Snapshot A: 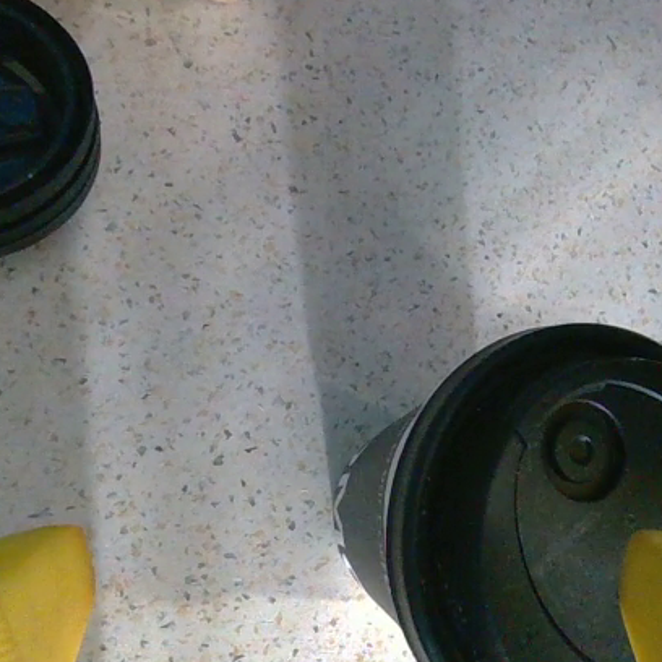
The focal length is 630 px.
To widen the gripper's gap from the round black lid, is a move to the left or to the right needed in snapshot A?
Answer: Left
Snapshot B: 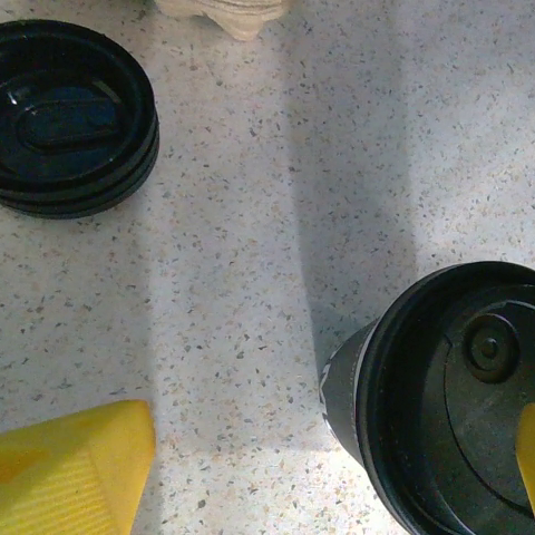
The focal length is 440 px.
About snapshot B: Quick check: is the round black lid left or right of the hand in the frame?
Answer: Right
